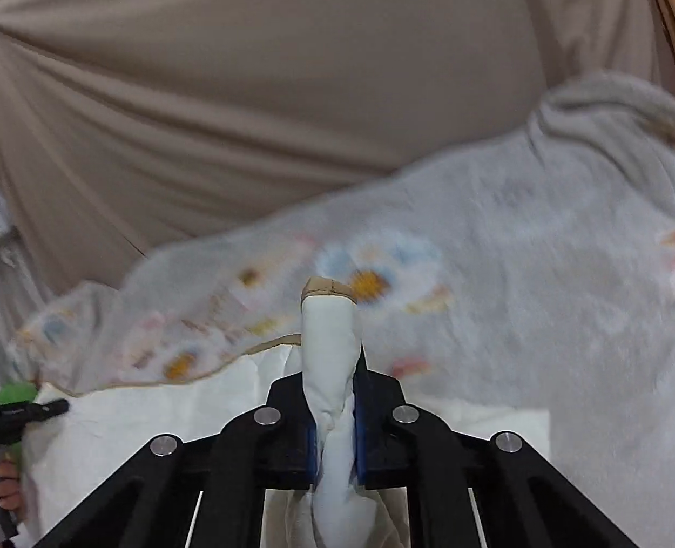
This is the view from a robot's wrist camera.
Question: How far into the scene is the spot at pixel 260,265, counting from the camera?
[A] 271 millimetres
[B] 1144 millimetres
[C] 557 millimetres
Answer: C

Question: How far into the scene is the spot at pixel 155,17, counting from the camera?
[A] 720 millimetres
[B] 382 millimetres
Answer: B

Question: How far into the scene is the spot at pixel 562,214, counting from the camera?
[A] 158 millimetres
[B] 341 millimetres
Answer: B

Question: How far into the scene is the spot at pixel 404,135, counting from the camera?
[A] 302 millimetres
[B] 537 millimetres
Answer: B

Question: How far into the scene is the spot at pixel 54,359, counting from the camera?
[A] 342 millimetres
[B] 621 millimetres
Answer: B

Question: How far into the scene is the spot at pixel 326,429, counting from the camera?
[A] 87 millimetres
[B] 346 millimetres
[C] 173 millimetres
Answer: A

